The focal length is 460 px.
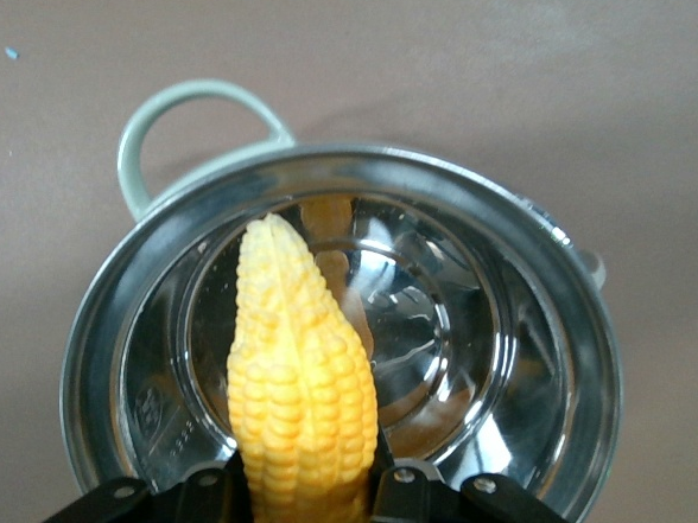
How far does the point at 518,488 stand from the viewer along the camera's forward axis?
108 mm

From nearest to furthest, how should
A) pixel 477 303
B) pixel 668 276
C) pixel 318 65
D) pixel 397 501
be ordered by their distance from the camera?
pixel 397 501 < pixel 477 303 < pixel 318 65 < pixel 668 276

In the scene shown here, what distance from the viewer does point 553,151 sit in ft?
0.97

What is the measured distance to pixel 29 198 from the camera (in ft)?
0.95

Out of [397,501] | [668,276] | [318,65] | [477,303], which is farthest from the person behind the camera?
[668,276]

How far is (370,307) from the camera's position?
277mm

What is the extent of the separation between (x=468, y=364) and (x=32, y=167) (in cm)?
29.5

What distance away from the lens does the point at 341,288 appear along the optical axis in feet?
0.90

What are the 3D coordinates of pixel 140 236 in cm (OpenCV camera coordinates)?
(-7.5, -0.9, 16.5)

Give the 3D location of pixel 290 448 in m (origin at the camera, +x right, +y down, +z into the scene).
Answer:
(-0.014, 0.046, 0.112)

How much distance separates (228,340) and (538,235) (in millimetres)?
178

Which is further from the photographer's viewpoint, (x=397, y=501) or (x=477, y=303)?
(x=477, y=303)

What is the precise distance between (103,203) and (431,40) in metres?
0.23

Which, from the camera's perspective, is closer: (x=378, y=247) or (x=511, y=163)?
(x=378, y=247)

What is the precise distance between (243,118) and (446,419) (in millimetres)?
222

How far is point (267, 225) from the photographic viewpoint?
13.2 cm

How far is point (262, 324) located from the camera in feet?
0.38

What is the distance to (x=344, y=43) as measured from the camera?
27.9cm

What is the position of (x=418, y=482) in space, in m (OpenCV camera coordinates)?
(0.017, 0.054, 0.112)

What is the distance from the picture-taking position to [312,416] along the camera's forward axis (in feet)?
0.37

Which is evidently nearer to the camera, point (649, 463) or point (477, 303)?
point (477, 303)

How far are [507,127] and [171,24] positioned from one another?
21.5 cm

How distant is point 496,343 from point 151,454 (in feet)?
0.61
